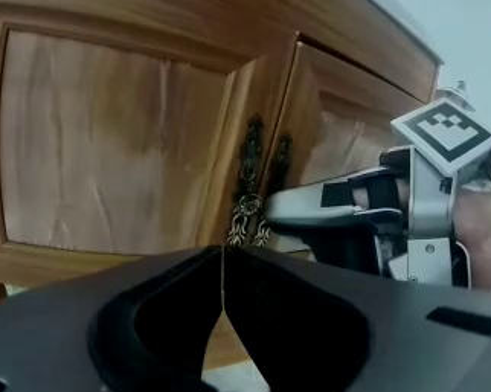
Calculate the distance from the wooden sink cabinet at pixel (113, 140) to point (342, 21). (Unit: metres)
Roughly 0.226 metres
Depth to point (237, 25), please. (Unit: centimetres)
Roughly 13.6 centimetres
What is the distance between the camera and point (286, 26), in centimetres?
Roughly 15.0 centimetres
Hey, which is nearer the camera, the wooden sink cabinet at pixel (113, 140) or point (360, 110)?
The wooden sink cabinet at pixel (113, 140)
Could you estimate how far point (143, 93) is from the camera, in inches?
Roughly 5.5 inches
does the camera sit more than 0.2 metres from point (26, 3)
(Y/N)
N
